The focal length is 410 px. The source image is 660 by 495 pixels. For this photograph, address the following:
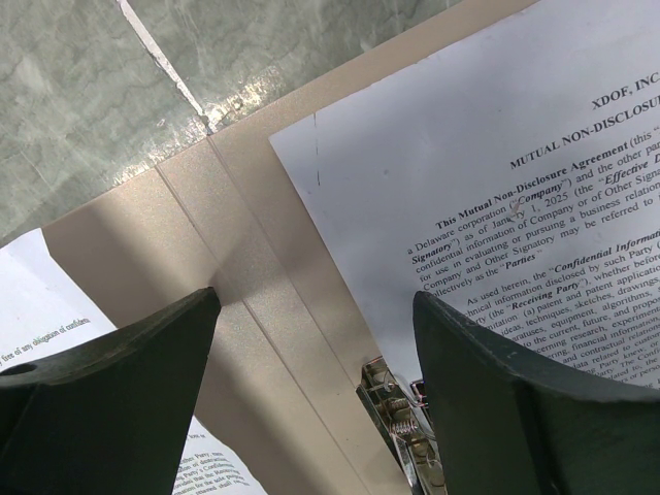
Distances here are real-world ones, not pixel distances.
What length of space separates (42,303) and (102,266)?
0.104 ft

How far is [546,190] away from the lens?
0.134 metres

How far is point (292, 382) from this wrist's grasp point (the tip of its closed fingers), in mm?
42

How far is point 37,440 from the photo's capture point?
0.197 ft

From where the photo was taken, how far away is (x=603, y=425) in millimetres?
49

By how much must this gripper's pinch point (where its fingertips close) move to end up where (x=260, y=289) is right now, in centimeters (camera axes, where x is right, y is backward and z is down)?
(-1.9, -0.1, -0.3)

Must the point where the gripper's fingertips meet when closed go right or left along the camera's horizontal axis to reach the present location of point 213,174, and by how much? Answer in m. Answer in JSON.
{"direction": "left", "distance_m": 0.032}

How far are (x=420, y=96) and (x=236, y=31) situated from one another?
58 mm

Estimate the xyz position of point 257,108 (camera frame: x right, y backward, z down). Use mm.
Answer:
(-22, -126, -44)

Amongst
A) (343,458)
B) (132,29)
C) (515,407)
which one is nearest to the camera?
(515,407)

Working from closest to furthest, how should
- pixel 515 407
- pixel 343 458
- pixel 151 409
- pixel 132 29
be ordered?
pixel 515 407, pixel 151 409, pixel 132 29, pixel 343 458

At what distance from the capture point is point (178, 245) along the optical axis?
14.4 centimetres

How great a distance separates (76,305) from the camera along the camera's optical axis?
0.154 m

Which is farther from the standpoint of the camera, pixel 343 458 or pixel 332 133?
pixel 343 458

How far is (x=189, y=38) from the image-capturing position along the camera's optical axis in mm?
118

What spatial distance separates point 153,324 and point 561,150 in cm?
13.3

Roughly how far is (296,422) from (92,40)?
160 mm

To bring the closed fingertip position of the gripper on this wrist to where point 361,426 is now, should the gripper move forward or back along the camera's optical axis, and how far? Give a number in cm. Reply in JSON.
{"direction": "forward", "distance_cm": 2.7}

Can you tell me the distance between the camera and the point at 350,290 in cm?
15.0

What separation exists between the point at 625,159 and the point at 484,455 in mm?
108

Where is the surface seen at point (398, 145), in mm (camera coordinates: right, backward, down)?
(22, -129, -33)

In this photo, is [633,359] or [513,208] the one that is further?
[633,359]

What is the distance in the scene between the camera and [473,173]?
0.132m

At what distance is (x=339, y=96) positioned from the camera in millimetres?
124

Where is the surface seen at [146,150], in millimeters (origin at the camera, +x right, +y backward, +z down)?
(-59, -131, -33)

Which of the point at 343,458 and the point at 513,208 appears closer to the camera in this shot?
the point at 513,208

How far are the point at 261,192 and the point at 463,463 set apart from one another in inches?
3.84
